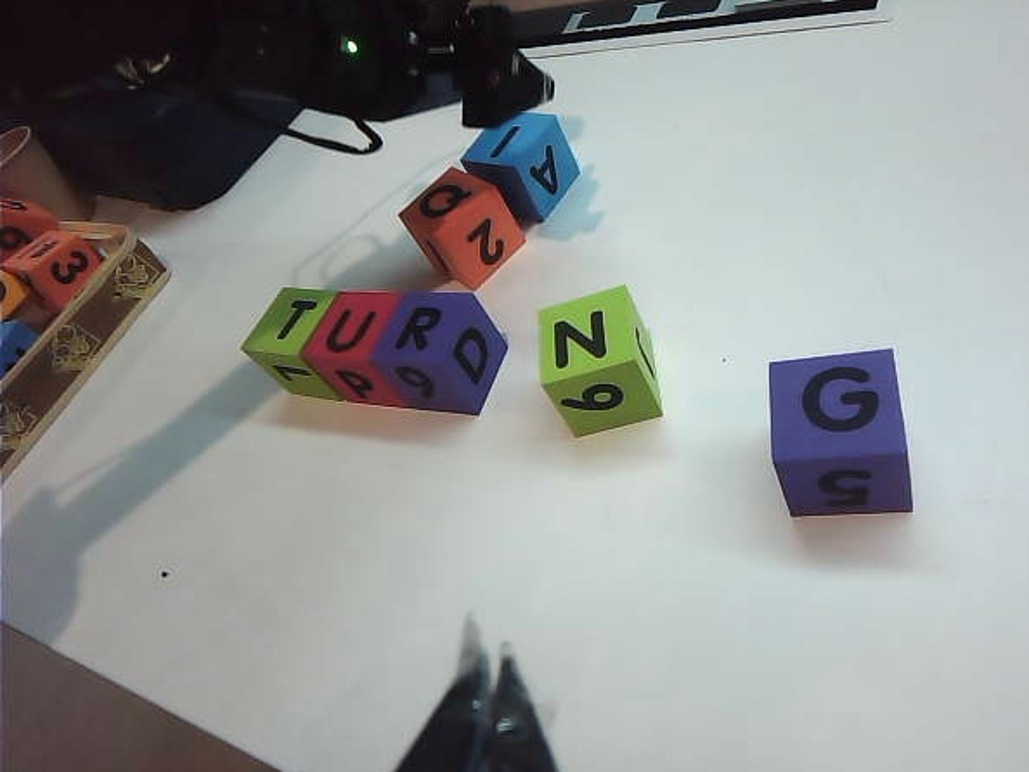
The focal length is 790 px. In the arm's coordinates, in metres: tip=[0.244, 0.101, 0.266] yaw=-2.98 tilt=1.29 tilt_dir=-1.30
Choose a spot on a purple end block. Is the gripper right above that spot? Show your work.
Purple end block: at (837, 423)
Where the gripper would land: below the image
Offset right in the image ~ 0.051 m
Offset up in the image ~ 0.159 m
Image right, in the arm's axes = (cos(yaw), sin(yaw)) = (cos(-2.98), sin(-2.98)) = (-0.987, -0.161)
Image up, in the arm's axes = (-sin(yaw), cos(yaw)) = (0.161, -0.987)
Move = offset right * image right + offset up * image up = 0.051 * (-0.987, -0.161) + 0.159 * (0.161, -0.987) = (-0.025, -0.165) m
Goal = tip + move = (0.244, 0.101) + (-0.025, -0.165) = (0.219, -0.064) m
Length of the move = sqrt((-0.025)**2 + (-0.165)**2) = 0.167 m
Lined up (within 0.02 m)? 0.167 >= 0.02, so no
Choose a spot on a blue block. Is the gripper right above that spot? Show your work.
Blue block: at (525, 158)
Where the gripper would land: below the image
Offset right in the image ~ -0.095 m
Offset up in the image ~ 0.400 m
Image right, in the arm's axes = (cos(yaw), sin(yaw)) = (cos(-2.98), sin(-2.98)) = (-0.987, -0.161)
Image up, in the arm's axes = (-sin(yaw), cos(yaw)) = (0.161, -0.987)
Move = offset right * image right + offset up * image up = -0.095 * (-0.987, -0.161) + 0.400 * (0.161, -0.987) = (0.158, -0.380) m
Goal = tip + move = (0.244, 0.101) + (0.158, -0.380) = (0.402, -0.279) m
Length of the move = sqrt(0.158**2 + (-0.380)**2) = 0.412 m
Lined up (within 0.02 m)? 0.412 >= 0.02, so no
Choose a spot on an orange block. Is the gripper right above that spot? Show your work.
Orange block: at (459, 220)
Where the gripper would land: below the image
Offset right in the image ~ -0.138 m
Offset up in the image ~ 0.357 m
Image right, in the arm's axes = (cos(yaw), sin(yaw)) = (cos(-2.98), sin(-2.98)) = (-0.987, -0.161)
Image up, in the arm's axes = (-sin(yaw), cos(yaw)) = (0.161, -0.987)
Move = offset right * image right + offset up * image up = -0.138 * (-0.987, -0.161) + 0.357 * (0.161, -0.987) = (0.194, -0.330) m
Goal = tip + move = (0.244, 0.101) + (0.194, -0.330) = (0.438, -0.229) m
Length of the move = sqrt(0.194**2 + (-0.330)**2) = 0.383 m
Lined up (within 0.02 m)? 0.383 >= 0.02, so no
